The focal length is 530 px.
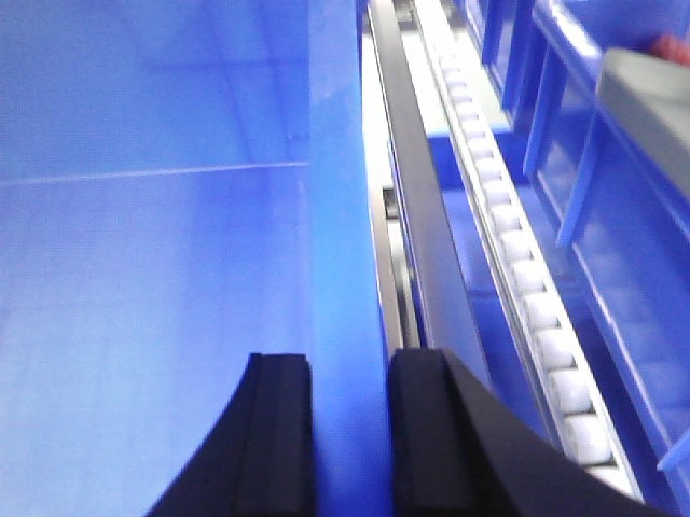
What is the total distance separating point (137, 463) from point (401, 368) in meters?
0.210

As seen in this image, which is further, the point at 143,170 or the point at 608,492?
the point at 143,170

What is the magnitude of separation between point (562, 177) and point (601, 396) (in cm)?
18.4

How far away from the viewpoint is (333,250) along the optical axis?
0.516 ft

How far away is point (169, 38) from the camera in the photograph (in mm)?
253

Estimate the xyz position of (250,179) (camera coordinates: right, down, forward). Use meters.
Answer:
(-0.058, -0.039, 0.338)

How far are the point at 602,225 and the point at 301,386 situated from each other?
36.5 cm

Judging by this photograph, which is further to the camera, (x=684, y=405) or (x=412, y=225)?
(x=412, y=225)

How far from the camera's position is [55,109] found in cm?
28.7

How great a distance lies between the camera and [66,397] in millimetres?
275

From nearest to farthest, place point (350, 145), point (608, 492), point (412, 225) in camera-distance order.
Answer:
1. point (608, 492)
2. point (350, 145)
3. point (412, 225)

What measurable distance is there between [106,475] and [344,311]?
0.188 meters

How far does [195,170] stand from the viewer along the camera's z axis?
0.340 metres

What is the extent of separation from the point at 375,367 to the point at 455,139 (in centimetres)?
51.9

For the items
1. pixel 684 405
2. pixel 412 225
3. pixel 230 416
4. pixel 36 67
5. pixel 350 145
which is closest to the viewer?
pixel 230 416

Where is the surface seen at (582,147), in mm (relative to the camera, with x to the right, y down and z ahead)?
(181, -70, 404)

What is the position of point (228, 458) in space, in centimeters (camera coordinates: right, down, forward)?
(-1.7, 3.2, 7.8)

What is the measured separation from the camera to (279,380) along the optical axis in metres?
0.097

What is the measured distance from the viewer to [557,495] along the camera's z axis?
2.55 inches

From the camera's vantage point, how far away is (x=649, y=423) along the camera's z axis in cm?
34.5

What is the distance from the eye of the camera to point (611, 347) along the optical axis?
1.240ft

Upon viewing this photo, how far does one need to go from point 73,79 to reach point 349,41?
0.463 ft

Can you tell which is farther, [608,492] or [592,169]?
[592,169]
